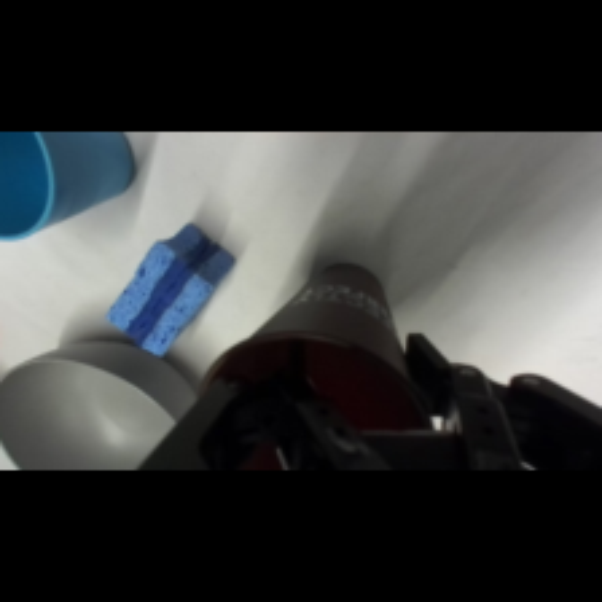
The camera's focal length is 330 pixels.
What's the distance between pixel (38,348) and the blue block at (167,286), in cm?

20.7 cm.

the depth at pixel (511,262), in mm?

214 mm.

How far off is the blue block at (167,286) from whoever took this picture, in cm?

19.8 cm.

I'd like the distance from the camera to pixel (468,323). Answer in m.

0.235 m.

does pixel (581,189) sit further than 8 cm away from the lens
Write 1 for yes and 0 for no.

1

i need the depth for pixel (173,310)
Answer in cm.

20.3 cm.

